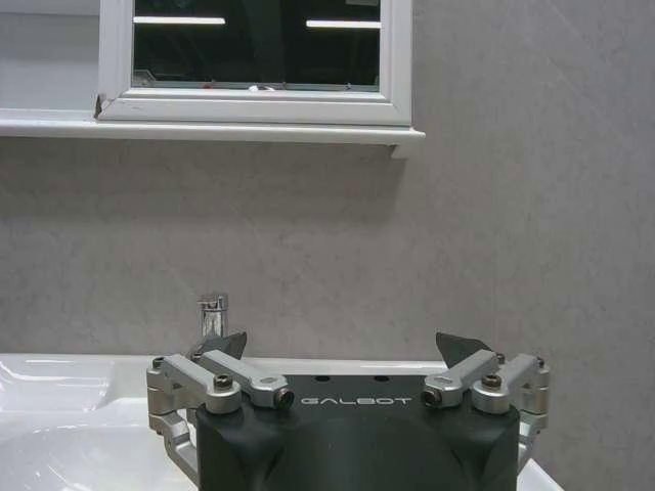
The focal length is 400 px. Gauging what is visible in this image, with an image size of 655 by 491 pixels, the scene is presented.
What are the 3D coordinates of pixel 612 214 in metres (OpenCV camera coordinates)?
(0.522, -0.062, 0.706)

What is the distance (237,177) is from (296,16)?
0.902 ft

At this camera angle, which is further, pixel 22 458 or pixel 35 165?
pixel 35 165

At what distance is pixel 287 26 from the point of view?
621mm

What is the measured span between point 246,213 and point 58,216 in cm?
33.4

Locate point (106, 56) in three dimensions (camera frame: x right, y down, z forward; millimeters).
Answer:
(-323, -289, 593)

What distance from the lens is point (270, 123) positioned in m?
0.60

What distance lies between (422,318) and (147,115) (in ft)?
1.82

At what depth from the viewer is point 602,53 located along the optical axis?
0.71 m

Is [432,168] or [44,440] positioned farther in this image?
[432,168]

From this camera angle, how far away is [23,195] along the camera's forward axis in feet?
2.30

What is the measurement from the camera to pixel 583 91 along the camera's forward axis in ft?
2.32

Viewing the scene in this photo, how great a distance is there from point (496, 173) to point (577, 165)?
0.486ft

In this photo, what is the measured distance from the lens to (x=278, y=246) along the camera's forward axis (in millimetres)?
703

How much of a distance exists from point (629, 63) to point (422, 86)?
378 millimetres

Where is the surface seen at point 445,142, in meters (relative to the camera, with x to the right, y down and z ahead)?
(0.221, -0.189, 0.707)

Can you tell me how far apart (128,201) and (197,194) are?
12.3 cm

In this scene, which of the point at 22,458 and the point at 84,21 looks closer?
the point at 22,458

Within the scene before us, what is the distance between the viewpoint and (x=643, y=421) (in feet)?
2.31

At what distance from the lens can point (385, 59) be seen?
599mm

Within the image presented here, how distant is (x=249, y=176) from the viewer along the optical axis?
0.70m
